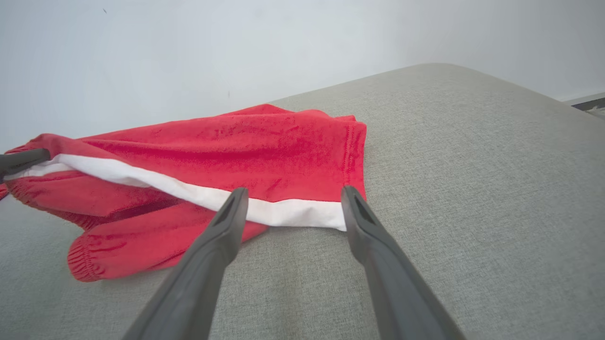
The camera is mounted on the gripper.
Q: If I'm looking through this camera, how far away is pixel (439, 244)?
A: The depth of pixel (439, 244) is 0.161 m.
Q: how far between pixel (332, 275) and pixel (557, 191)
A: Straight-line distance, pixel (332, 275) to pixel (557, 191): 0.183 m.
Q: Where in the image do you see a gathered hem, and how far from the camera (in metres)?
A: (84, 264), 0.179 m
